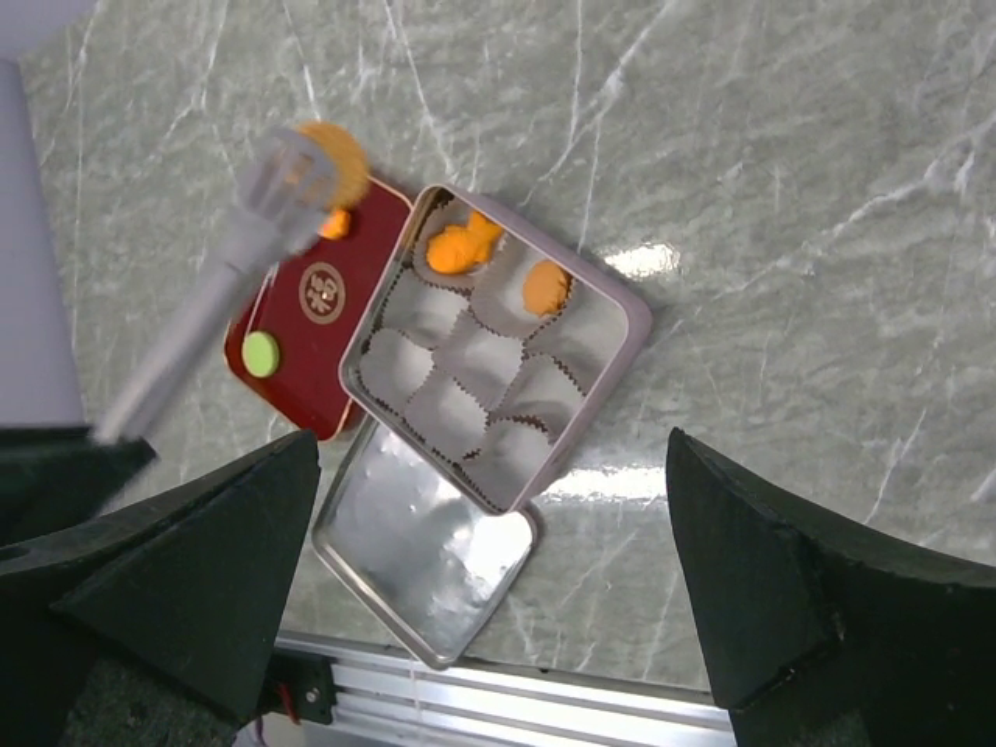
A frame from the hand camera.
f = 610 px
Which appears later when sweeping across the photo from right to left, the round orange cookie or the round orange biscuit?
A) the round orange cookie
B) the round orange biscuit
A
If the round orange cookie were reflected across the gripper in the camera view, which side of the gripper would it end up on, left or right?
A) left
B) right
B
